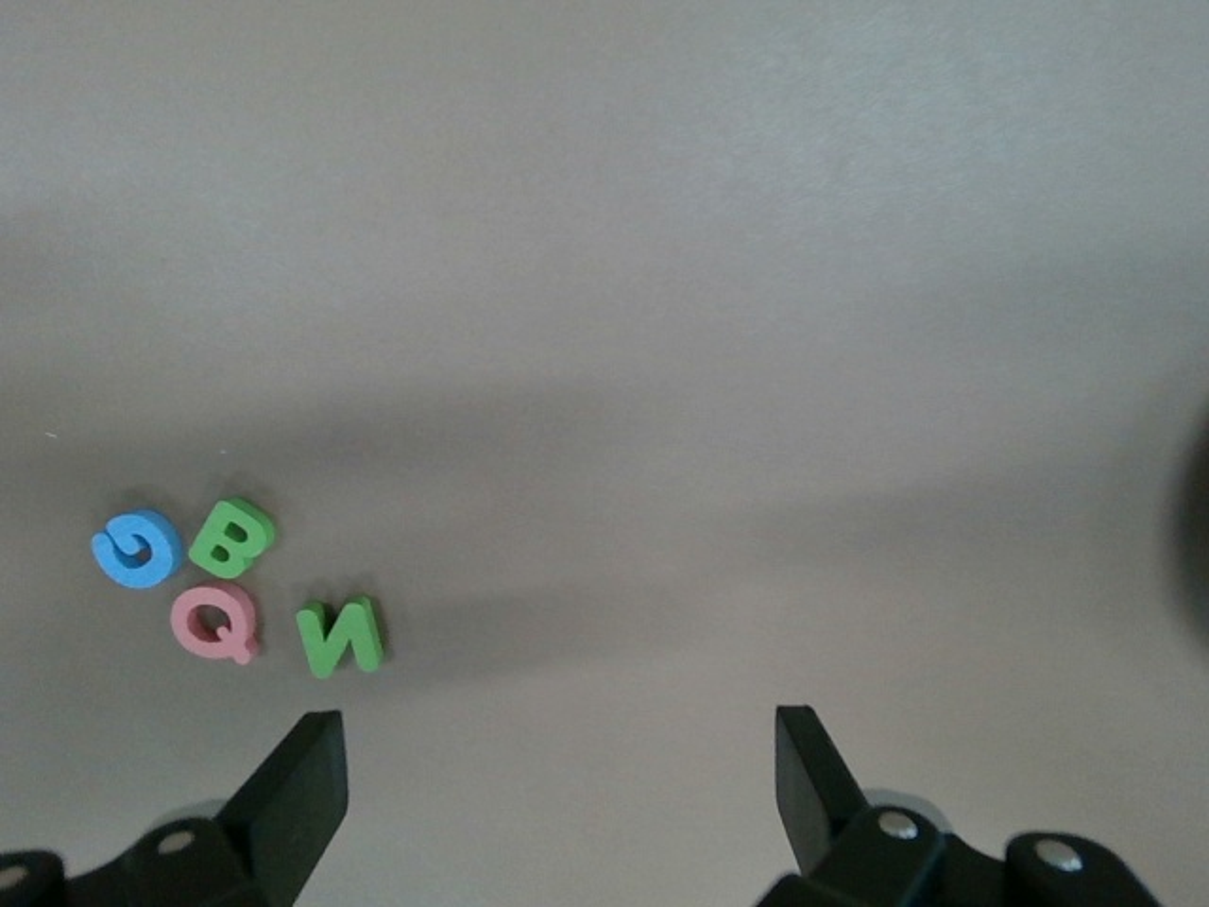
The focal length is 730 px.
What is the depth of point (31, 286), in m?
0.279
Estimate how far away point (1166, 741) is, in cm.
31.6
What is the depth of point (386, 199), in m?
0.270
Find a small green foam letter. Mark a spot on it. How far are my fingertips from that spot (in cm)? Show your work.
Where the fingertips would meet: pixel (560, 722), depth ≈ 16.4 cm
Small green foam letter: pixel (354, 628), depth ≈ 30.0 cm
Ahead = object depth - fingertip depth = 30.0 - 16.4 = 13.6 cm
Right of the fingertips ≈ -9.4 cm
Down from the fingertips ≈ 1.1 cm
Distance = sqrt(ahead^2 + right^2 + down^2) = sqrt(13.6^2 + (-9.4)^2 + 1.1^2) = 16.6 cm
